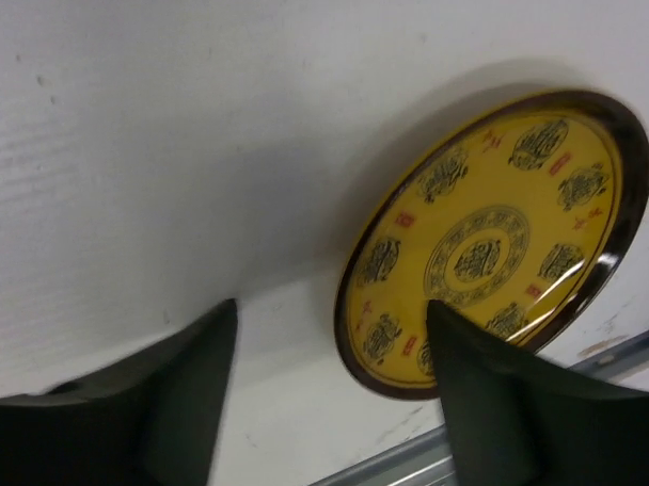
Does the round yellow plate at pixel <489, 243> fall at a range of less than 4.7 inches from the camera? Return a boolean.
False
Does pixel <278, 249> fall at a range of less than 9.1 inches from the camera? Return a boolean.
True
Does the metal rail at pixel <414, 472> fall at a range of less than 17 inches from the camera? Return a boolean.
True
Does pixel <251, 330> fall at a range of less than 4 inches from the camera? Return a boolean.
False
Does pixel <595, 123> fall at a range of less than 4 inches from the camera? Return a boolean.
False
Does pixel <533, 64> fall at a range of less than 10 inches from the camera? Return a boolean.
True
